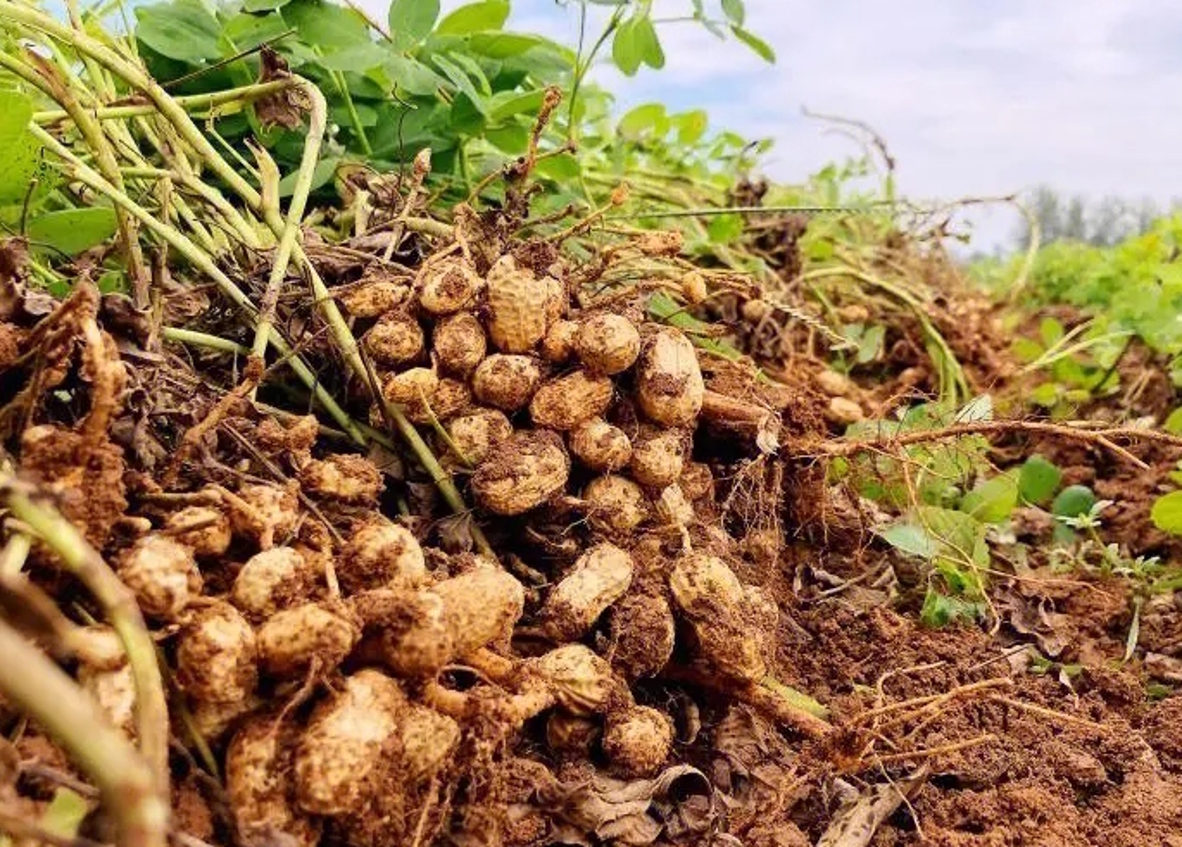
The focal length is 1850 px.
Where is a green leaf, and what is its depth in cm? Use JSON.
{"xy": [73, 228], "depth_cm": 50.8}
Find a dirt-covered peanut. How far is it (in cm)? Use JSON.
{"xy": [442, 620], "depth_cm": 42.7}
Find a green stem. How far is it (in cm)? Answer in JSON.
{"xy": [204, 268], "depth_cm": 50.1}
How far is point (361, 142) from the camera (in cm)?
62.9
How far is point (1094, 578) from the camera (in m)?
0.659
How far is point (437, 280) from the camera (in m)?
0.509
